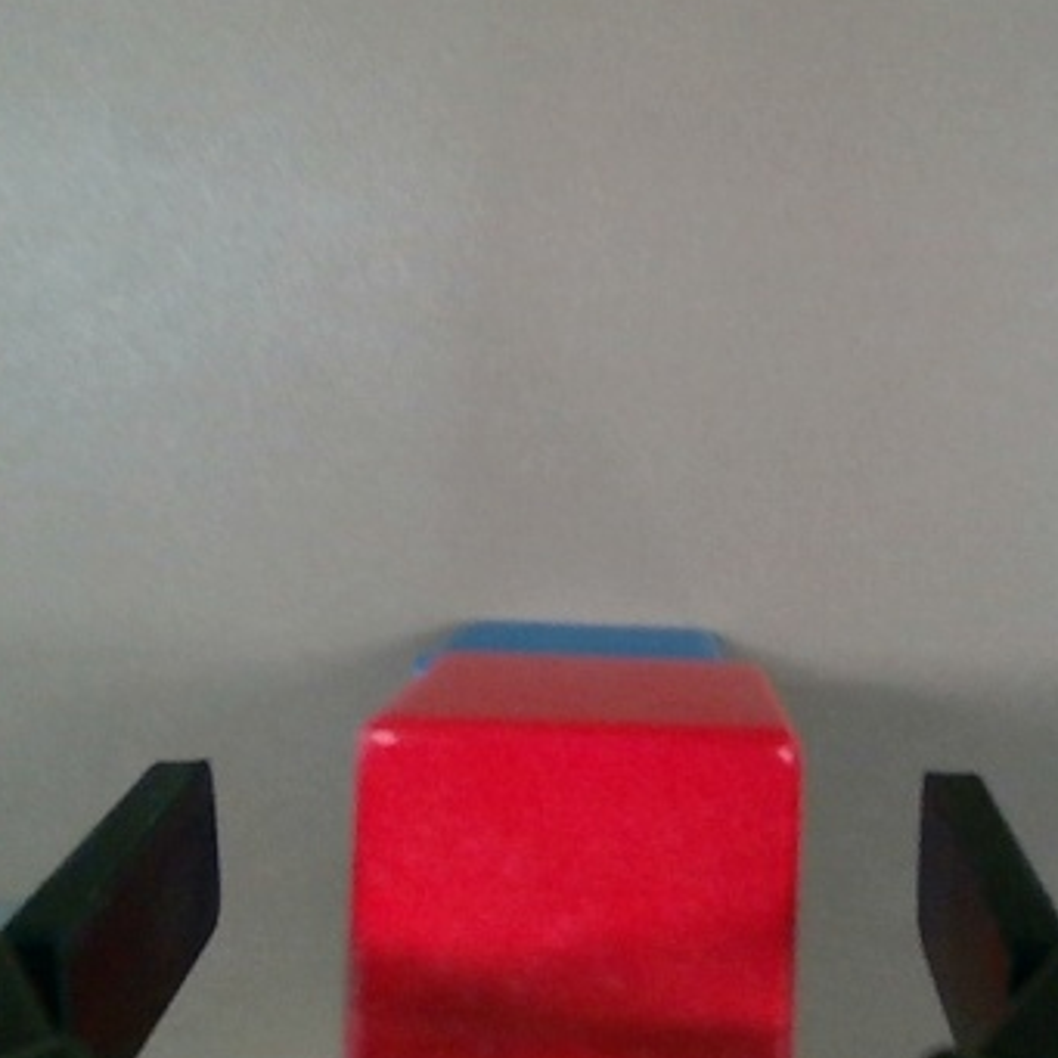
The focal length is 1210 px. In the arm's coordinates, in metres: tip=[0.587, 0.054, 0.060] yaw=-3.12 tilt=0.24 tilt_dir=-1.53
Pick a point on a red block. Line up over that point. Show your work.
Red block: pixel (578, 907)
Going straight down, the gripper lands at: (580, 802)
Offset right in the picture ≈ 0.002 m
Offset up in the picture ≈ -0.005 m
Picture right, in the arm's axes = (cos(yaw), sin(yaw)) = (cos(-3.12), sin(-3.12)) = (-1.000, -0.022)
Picture up, in the arm's axes = (-sin(yaw), cos(yaw)) = (0.022, -1.000)
Move = offset right · picture right + offset up · picture up = 0.002 · (-1.000, -0.022) + (-0.005) · (0.022, -1.000) = (-0.002, 0.005) m
Goal = tip + move = (0.587, 0.054) + (-0.002, 0.005) = (0.585, 0.059) m
Distance to move = √((-0.002)² + 0.005²) = 0.005 m
Lined up before moving (within 0.02 m)? 0.005 < 0.02, so yes
